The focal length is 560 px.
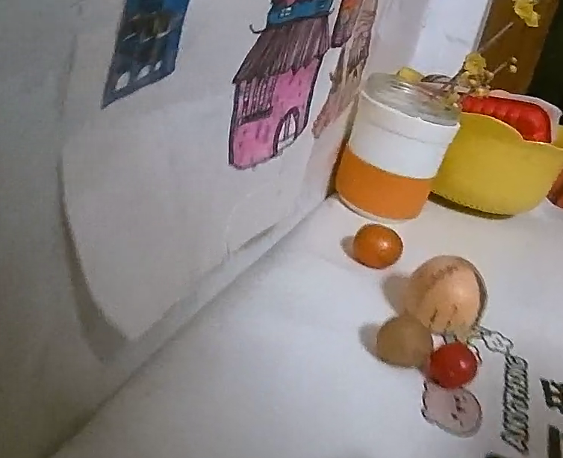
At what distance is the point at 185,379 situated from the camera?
0.753 ft

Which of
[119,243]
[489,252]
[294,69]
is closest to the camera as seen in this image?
[119,243]

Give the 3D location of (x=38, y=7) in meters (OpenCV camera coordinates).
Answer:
(-0.059, -0.056, 0.119)

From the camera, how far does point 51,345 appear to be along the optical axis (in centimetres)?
16.9

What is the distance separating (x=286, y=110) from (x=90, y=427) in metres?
0.17

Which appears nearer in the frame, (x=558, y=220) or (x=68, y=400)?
(x=68, y=400)

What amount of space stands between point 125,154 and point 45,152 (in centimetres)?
3.5

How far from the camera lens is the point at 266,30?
8.82 inches

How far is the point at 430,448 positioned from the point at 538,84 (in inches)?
29.79

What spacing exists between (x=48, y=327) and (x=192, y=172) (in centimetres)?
8.1

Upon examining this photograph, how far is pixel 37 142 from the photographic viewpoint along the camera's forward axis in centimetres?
13.8

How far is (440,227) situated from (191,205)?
1.005 feet

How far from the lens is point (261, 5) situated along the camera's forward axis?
212 millimetres

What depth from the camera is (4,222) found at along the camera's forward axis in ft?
0.44

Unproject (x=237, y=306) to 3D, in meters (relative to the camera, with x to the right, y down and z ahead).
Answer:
(-0.023, 0.040, 0.289)

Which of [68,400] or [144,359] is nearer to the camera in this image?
[68,400]

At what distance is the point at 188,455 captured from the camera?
0.631 feet

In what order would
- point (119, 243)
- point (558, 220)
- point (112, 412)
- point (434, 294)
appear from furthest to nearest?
point (558, 220) > point (434, 294) > point (112, 412) > point (119, 243)

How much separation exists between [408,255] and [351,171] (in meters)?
0.09

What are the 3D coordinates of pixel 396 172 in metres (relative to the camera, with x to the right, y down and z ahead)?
(0.088, -0.045, 0.427)

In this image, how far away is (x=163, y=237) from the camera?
197 mm

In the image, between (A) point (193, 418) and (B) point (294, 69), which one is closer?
(A) point (193, 418)

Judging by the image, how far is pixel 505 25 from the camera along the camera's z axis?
607 mm
